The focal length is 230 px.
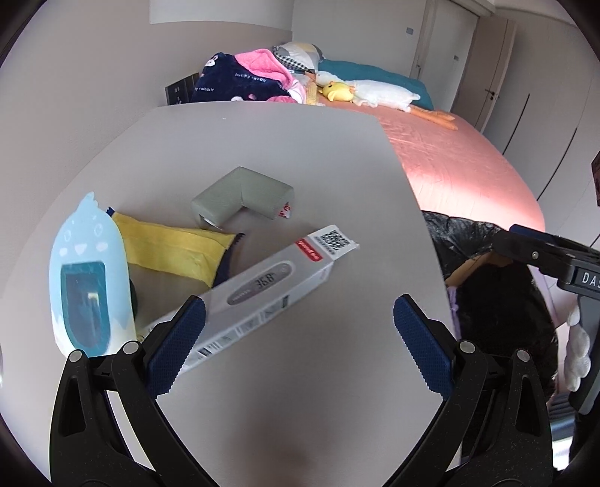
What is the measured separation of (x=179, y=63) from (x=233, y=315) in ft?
2.136

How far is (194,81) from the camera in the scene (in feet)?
1.633

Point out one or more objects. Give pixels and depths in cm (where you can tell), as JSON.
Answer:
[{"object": "white thermometer box", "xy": [263, 289], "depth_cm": 12.6}, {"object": "yellow packet", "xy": [169, 251], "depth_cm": 14.4}, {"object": "light-blue blister card", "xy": [90, 277]}, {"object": "grey foam corner guard", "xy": [244, 199], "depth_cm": 17.4}]

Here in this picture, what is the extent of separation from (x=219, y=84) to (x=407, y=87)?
165.0 centimetres

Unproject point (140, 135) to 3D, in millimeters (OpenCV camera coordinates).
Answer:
(-283, -184, 303)

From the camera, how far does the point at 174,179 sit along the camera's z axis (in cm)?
22.5

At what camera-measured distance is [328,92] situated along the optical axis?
4.145ft

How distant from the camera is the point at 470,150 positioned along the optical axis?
3.639 feet

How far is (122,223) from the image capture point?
15.6 centimetres

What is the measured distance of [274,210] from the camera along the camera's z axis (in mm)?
170

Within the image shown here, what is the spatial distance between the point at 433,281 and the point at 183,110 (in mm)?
500

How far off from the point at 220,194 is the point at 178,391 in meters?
0.143

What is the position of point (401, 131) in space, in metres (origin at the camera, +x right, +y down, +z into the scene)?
(0.557, -0.599, 1.095)

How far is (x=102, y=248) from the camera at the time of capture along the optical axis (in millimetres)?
93

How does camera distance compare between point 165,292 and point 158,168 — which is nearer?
point 165,292

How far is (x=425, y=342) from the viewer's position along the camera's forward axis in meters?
0.073

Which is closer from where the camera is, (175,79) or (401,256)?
(401,256)

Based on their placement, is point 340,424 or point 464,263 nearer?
point 340,424
